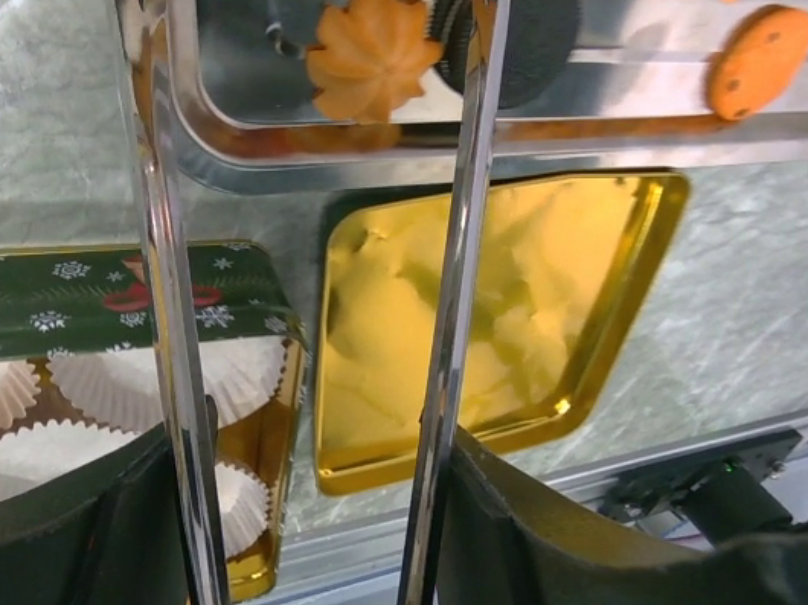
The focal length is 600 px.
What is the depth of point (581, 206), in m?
0.269
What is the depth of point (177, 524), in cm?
11.6
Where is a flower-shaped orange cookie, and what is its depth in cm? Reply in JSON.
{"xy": [371, 57], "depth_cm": 18.3}
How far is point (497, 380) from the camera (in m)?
0.333
